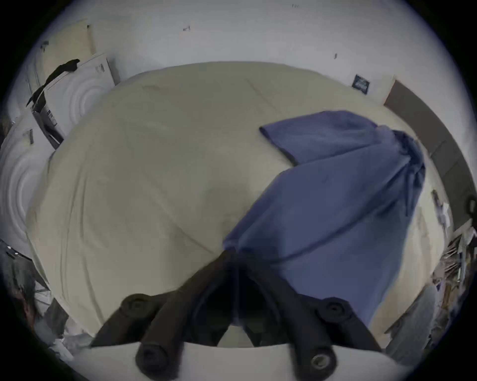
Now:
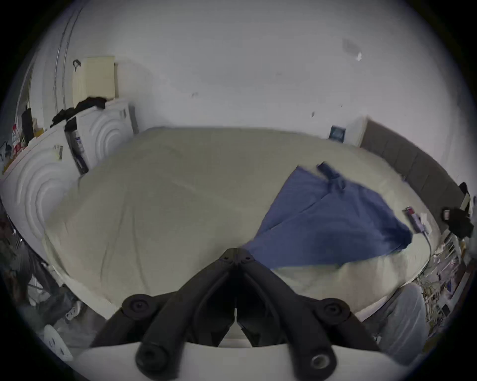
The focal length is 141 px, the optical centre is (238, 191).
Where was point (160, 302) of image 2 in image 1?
on the gripper
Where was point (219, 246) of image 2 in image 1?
hidden
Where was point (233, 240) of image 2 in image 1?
hidden
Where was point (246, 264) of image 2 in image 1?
on the gripper
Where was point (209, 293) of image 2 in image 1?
on the gripper
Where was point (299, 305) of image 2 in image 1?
on the gripper
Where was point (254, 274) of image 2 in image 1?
on the gripper
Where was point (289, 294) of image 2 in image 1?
on the gripper
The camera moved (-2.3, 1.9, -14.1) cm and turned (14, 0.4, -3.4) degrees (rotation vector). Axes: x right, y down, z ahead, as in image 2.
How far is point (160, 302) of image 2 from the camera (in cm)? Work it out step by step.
Same point in image 1: it moves with the camera, so can't triangulate
Depth ≈ 4.8 cm
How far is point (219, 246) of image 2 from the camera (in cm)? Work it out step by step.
Same point in image 1: hidden, so can't triangulate
Depth ≈ 21.5 cm
